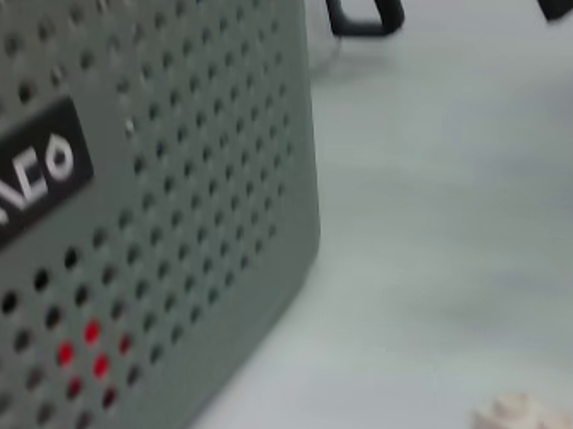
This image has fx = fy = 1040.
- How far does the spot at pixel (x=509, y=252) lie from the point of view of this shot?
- 0.378 m
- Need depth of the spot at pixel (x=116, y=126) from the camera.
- 0.253 m
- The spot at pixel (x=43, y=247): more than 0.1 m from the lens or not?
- yep
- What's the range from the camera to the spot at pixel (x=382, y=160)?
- 0.464 m
